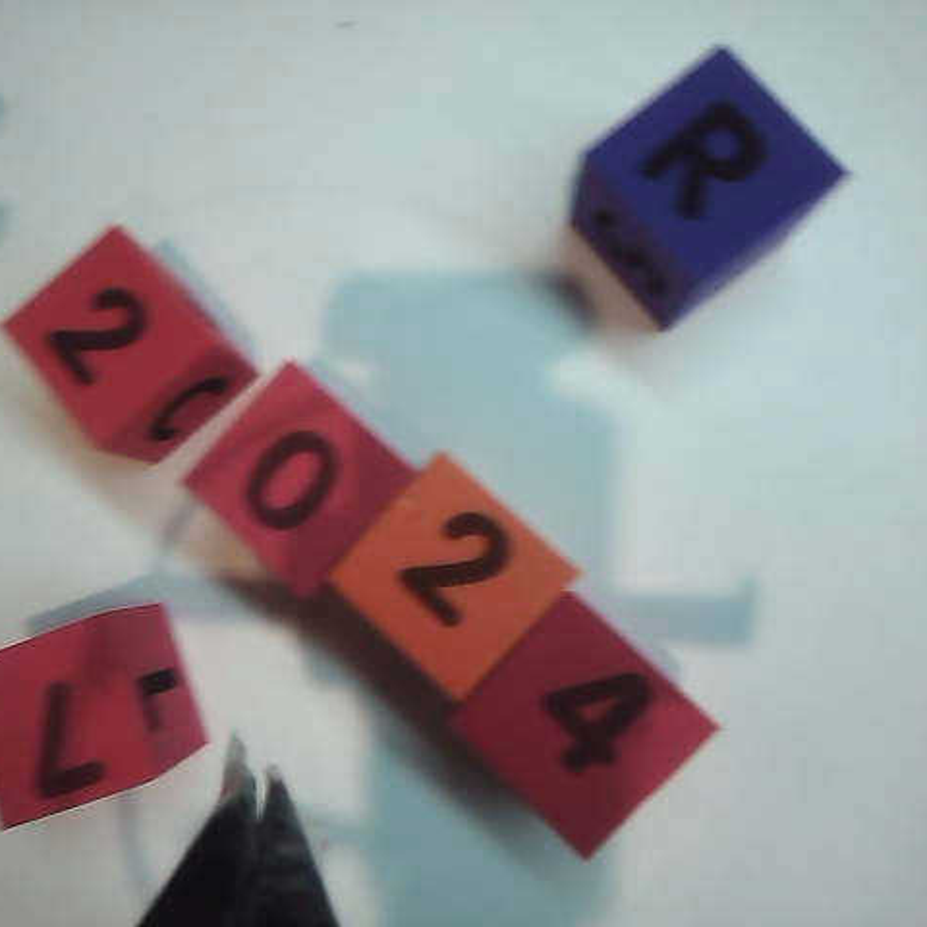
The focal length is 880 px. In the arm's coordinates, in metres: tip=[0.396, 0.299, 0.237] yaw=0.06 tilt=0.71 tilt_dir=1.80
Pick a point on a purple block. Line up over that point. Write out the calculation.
Purple block: pixel (711, 168)
Where the gripper would land: (409, 663)
Error right in the image ≈ 0.088 m
Error up in the image ≈ 0.140 m
Image right, in the arm's axes = (cos(yaw), sin(yaw)) = (cos(0.06), sin(0.06)) = (0.998, 0.060)
Image up, in the arm's axes = (-sin(yaw), cos(yaw)) = (-0.060, 0.998)
Move = error right * image right + error up * image up = 0.088 * (0.998, 0.060) + 0.140 * (-0.060, 0.998) = (0.079, 0.145) m
New position = tip + move = (0.396, 0.299) + (0.079, 0.145) = (0.475, 0.444) m
Length of the move = sqrt(0.079^2 + 0.145^2) = 0.165 m
Lined up before the move (within 0.02 m)? 0.165 >= 0.02, so no
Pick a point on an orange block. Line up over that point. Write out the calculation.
Orange block: pixel (450, 574)
Where the gripper would land: (409, 663)
Error right in the image ≈ 0.016 m
Error up in the image ≈ 0.028 m
Image right, in the arm's axes = (cos(yaw), sin(yaw)) = (cos(0.06), sin(0.06)) = (0.998, 0.060)
Image up, in the arm's axes = (-sin(yaw), cos(yaw)) = (-0.060, 0.998)
Move = error right * image right + error up * image up = 0.016 * (0.998, 0.060) + 0.028 * (-0.060, 0.998) = (0.014, 0.029) m
New position = tip + move = (0.396, 0.299) + (0.014, 0.029) = (0.410, 0.328) m
Length of the move = sqrt(0.014^2 + 0.029^2) = 0.032 m
Lined up before the move (within 0.02 m)? 0.032 >= 0.02, so no
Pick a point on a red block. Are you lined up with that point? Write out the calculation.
Red block: pixel (138, 362)
Where the gripper would land: (409, 663)
Error right in the image ≈ -0.077 m
Error up in the image ≈ 0.091 m
Image right, in the arm's axes = (cos(yaw), sin(yaw)) = (cos(0.06), sin(0.06)) = (0.998, 0.060)
Image up, in the arm's axes = (-sin(yaw), cos(yaw)) = (-0.060, 0.998)
Move = error right * image right + error up * image up = -0.077 * (0.998, 0.060) + 0.091 * (-0.060, 0.998) = (-0.082, 0.086) m
New position = tip + move = (0.396, 0.299) + (-0.082, 0.086) = (0.314, 0.385) m
Length of the move = sqrt((-0.082)^2 + 0.086^2) = 0.119 m
Lined up (within 0.02 m)? 0.119 >= 0.02, so no
